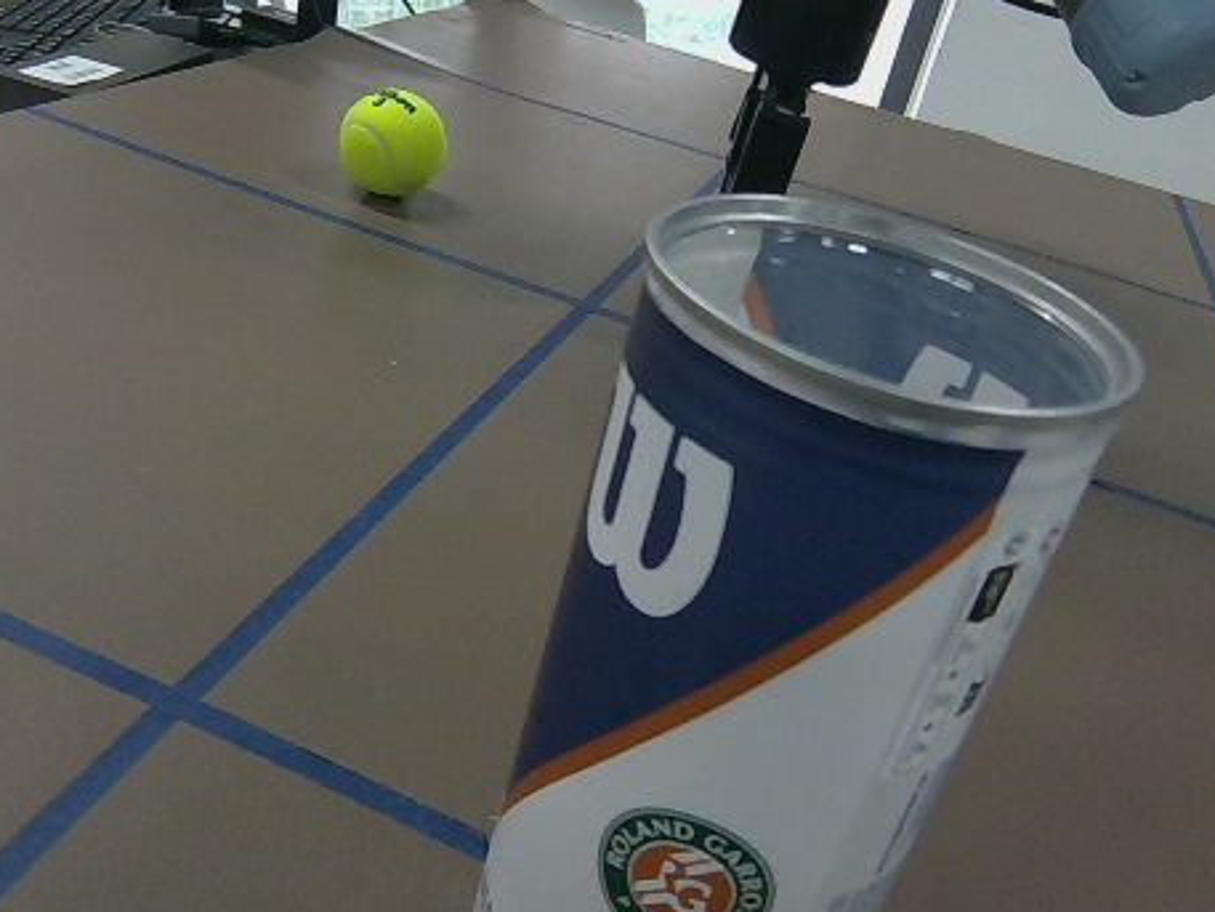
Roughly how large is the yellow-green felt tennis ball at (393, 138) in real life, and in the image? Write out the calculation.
Actual size ≈ 6.6 cm
Endpoints: (393, 89), (393, 195)
Size in the image = 195 - 89 = 106 px
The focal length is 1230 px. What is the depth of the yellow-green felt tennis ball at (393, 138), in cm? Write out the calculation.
Distance from the camera = focal length · actual size / size in the image = 1230 · 6.6 / 106 = 76.6 cm
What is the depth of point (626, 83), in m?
1.209
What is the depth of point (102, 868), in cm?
31.8
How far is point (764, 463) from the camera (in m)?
0.170
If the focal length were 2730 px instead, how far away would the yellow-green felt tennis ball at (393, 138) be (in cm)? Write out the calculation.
Distance from the camera = focal length · actual size / size in the image = 2730 · 6.6 / 106 = 170.0 cm
